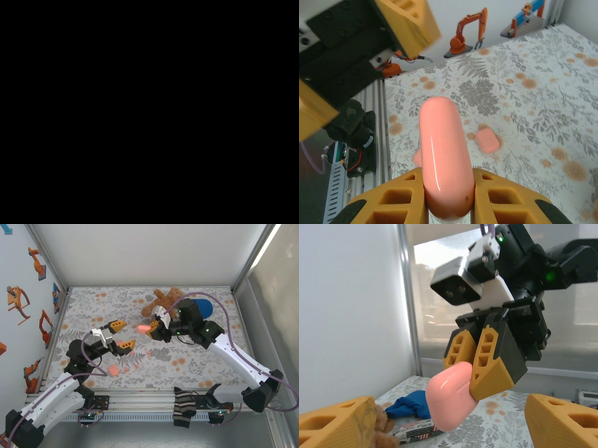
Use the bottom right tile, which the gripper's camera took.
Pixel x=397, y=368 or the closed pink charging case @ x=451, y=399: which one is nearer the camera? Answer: The closed pink charging case @ x=451, y=399.
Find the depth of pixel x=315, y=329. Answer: Approximately 59.3 centimeters.
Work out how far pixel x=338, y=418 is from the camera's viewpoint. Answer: Approximately 6.9 centimeters.
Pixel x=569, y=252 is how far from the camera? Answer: Approximately 23.8 centimeters.
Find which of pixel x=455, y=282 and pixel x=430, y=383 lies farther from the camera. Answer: Pixel x=455, y=282.
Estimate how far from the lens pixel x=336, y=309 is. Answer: Approximately 65.0 centimeters.
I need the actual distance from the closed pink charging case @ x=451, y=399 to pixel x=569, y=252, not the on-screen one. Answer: Approximately 24.4 centimeters.
